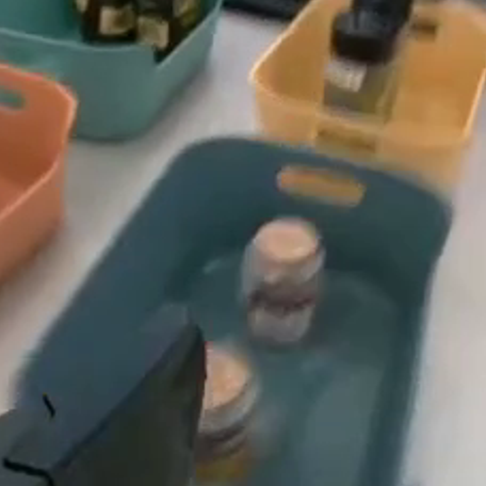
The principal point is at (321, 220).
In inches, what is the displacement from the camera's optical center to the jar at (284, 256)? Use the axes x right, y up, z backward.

[-0.7, -0.7, -13.0]

